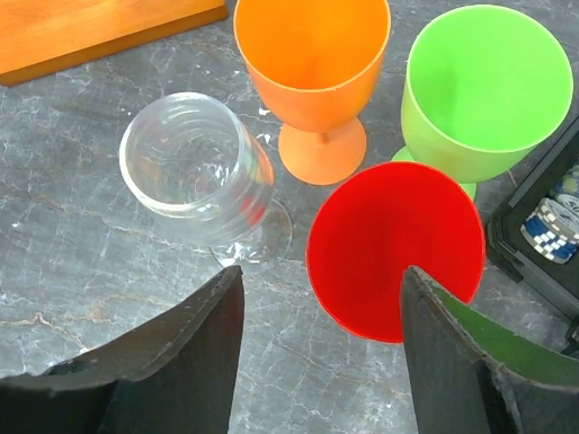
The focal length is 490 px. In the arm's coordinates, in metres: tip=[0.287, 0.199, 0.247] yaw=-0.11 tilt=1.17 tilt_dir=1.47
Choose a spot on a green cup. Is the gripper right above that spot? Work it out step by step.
Green cup: at (489, 80)
Going straight down, the gripper lands at: (326, 303)
Offset right in the image ≈ 0.099 m
Offset up in the image ≈ 0.140 m
Image right, in the arm's axes = (cos(yaw), sin(yaw)) = (cos(-0.11), sin(-0.11)) = (0.994, -0.110)
Image up, in the arm's axes = (-sin(yaw), cos(yaw)) = (0.110, 0.994)
Move = offset right × image right + offset up × image up = 0.099 × (0.994, -0.110) + 0.140 × (0.110, 0.994) = (0.114, 0.128) m
Target = tip + move = (0.287, 0.199) + (0.114, 0.128) = (0.401, 0.327) m
Length of the move = √(0.114² + 0.128²) = 0.171 m
Lined up (within 0.02 m)? 0.171 ≥ 0.02, so no
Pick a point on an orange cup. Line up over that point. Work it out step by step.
Orange cup: at (310, 15)
Going straight down, the gripper lands at: (326, 303)
Offset right in the image ≈ -0.010 m
Offset up in the image ≈ 0.177 m
Image right, in the arm's axes = (cos(yaw), sin(yaw)) = (cos(-0.11), sin(-0.11)) = (0.994, -0.110)
Image up, in the arm's axes = (-sin(yaw), cos(yaw)) = (0.110, 0.994)
Move = offset right × image right + offset up × image up = -0.010 × (0.994, -0.110) + 0.177 × (0.110, 0.994) = (0.010, 0.177) m
Target = tip + move = (0.287, 0.199) + (0.010, 0.177) = (0.297, 0.376) m
Length of the move = √(0.010² + 0.177²) = 0.177 m
Already lined up (within 0.02 m)? 0.177 ≥ 0.02, so no
